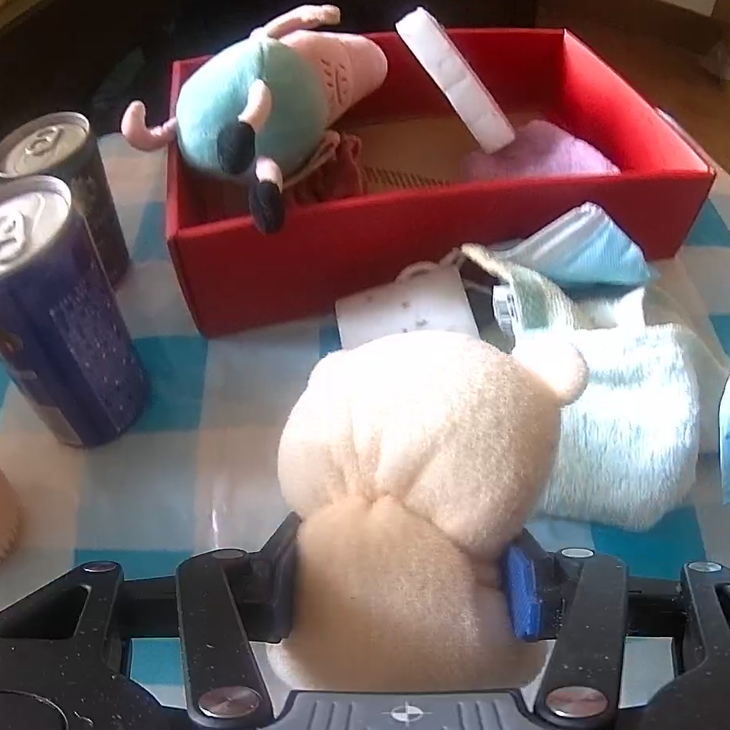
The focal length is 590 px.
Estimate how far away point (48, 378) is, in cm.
18.9
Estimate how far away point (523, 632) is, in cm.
10.1
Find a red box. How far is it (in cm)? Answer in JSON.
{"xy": [329, 262], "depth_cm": 25.7}
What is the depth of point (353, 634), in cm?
10.8
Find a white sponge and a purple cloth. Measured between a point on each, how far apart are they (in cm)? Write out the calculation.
White sponge: at (408, 314), depth ≈ 25.1 cm
Purple cloth: at (542, 160), depth ≈ 32.3 cm
Gap across the image ≈ 13.0 cm
Depth gap = 32.3 − 25.1 = 7.2 cm
Total distance = √(gap across the image² + depth gap²) = √(13.0² + 7.2²) = 14.9 cm
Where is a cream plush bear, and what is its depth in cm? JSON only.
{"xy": [408, 444], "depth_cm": 12.4}
